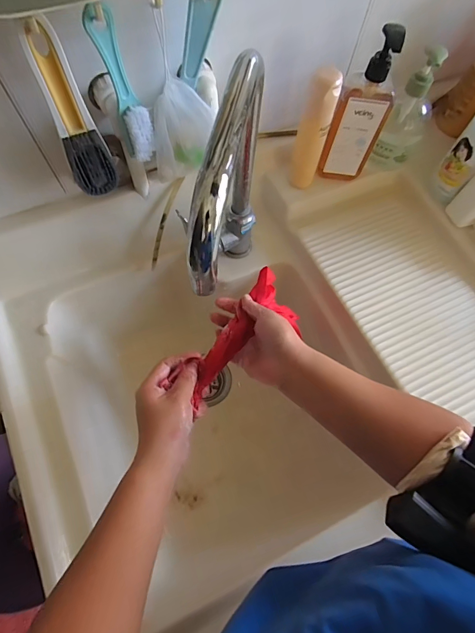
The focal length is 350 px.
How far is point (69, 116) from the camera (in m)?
0.35
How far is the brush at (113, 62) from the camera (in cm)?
36.4
